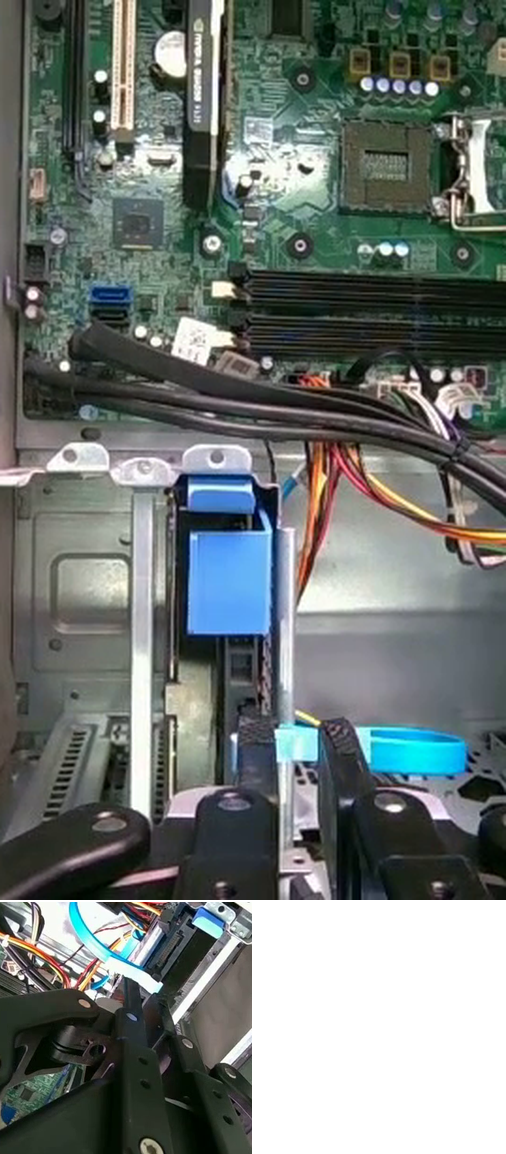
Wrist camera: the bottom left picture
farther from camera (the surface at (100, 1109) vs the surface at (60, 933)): the surface at (60, 933)
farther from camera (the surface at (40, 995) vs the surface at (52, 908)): the surface at (52, 908)
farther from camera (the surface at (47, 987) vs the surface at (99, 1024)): the surface at (47, 987)
